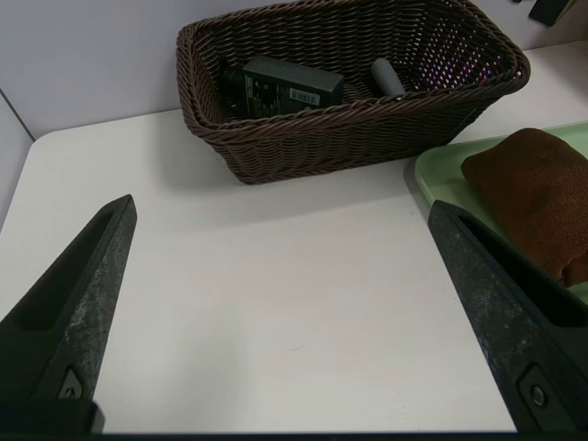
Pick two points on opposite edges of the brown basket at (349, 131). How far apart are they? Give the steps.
Physical span ≈ 29.6 cm
Edge pixels: (181, 108), (522, 51)
Apparent span = √((522 - 181)² + (108 - 51)²) = 346 px
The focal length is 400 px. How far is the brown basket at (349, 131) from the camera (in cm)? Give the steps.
Depth = focal length · physical span / apparent span = 400 · 29.6 / 346 = 34.2 cm
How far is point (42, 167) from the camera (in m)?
0.471
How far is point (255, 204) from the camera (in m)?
0.393
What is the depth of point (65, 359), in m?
0.073
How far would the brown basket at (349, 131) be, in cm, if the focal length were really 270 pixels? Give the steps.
Depth = focal length · physical span / apparent span = 270 · 29.6 / 346 = 23.1 cm
